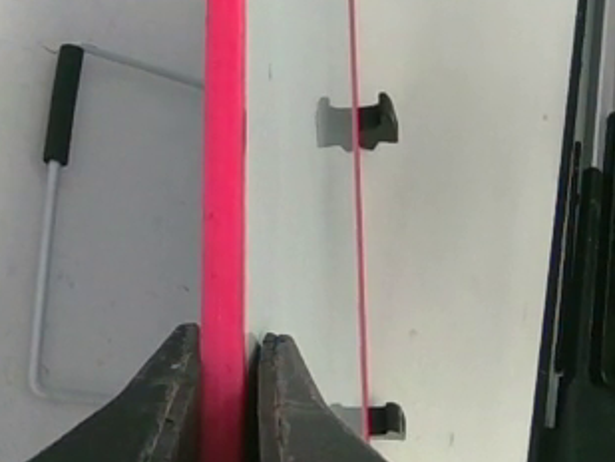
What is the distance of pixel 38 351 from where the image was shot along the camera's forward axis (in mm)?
330

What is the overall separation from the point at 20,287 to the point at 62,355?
1.23 inches

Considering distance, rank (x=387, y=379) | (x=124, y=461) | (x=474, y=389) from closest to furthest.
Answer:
(x=124, y=461) → (x=387, y=379) → (x=474, y=389)

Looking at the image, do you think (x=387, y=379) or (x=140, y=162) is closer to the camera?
(x=140, y=162)

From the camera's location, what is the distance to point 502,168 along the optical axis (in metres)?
0.521

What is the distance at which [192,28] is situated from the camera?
412mm

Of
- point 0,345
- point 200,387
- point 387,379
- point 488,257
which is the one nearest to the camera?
point 200,387

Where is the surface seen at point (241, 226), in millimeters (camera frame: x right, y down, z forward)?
(-10, -1, 130)

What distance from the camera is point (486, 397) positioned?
46.6cm

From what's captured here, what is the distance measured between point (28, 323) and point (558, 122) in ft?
1.228

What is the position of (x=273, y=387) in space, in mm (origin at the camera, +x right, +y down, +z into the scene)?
(-4, 20, 110)

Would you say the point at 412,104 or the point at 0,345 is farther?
the point at 412,104

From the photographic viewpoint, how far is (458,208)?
0.491 meters

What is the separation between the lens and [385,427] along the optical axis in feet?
1.329

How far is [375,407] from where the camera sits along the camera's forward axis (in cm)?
41.3

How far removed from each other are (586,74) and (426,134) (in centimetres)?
17.4

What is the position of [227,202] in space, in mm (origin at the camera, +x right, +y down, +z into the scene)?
(-12, -4, 131)

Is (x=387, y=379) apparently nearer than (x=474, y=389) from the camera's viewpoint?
Yes

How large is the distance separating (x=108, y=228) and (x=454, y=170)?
0.716 ft

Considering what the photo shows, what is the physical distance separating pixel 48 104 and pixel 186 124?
0.065 meters

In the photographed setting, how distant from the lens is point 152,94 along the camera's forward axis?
0.390 meters

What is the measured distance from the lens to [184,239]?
0.381m

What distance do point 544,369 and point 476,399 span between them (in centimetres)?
6.2
